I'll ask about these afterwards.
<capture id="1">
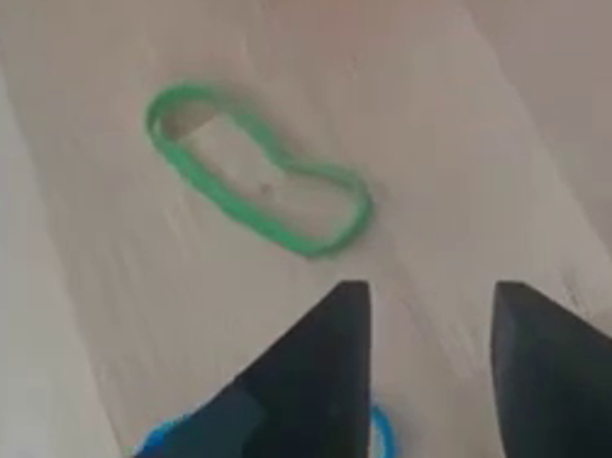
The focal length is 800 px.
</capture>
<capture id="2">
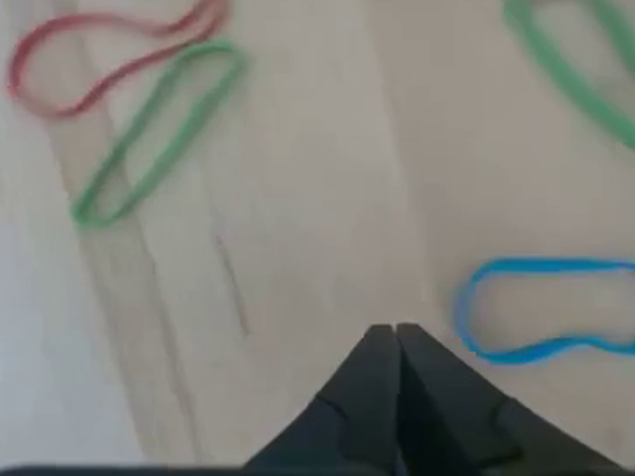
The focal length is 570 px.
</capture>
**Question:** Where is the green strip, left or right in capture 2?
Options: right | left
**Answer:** left

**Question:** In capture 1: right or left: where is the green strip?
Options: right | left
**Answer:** left

